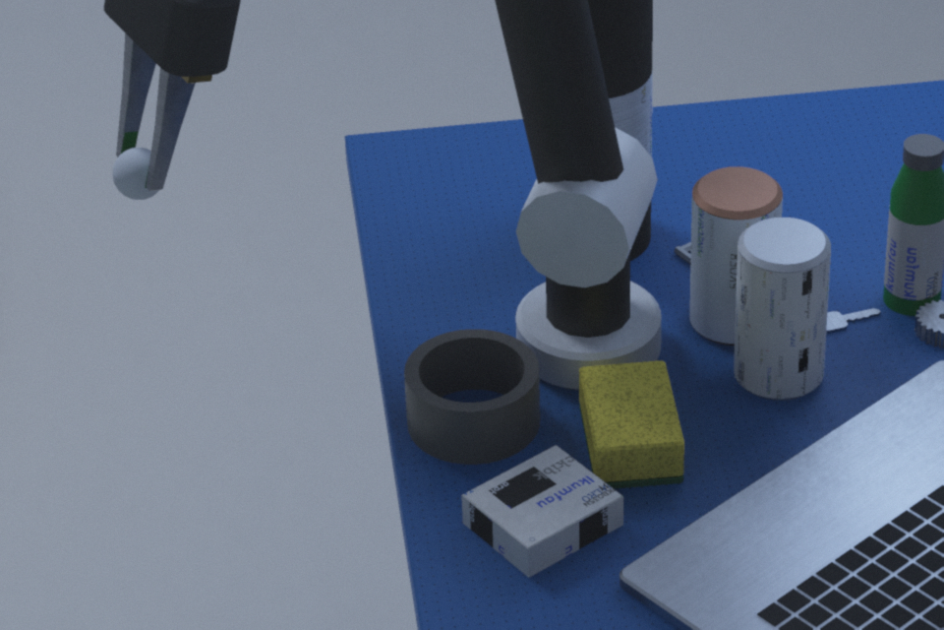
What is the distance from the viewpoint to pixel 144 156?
204.8 cm

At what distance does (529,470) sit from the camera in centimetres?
188.8

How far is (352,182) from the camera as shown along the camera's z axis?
2234 mm

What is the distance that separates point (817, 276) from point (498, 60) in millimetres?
2127

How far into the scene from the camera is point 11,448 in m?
3.32

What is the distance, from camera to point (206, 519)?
320.2 centimetres

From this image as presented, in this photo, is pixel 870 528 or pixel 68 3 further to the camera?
pixel 68 3

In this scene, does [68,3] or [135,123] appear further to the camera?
[68,3]

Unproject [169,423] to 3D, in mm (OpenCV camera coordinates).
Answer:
(-372, 134, 3349)

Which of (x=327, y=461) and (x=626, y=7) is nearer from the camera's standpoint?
(x=626, y=7)

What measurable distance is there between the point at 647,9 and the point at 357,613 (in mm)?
1220

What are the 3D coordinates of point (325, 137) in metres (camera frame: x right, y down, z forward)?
(-0.207, -0.252, 3.858)

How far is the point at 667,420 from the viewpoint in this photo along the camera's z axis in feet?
6.26

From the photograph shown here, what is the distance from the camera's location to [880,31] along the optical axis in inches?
159.18

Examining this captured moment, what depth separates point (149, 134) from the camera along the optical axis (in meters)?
3.88

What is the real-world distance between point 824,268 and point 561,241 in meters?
0.19

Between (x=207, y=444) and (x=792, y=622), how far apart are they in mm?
1627
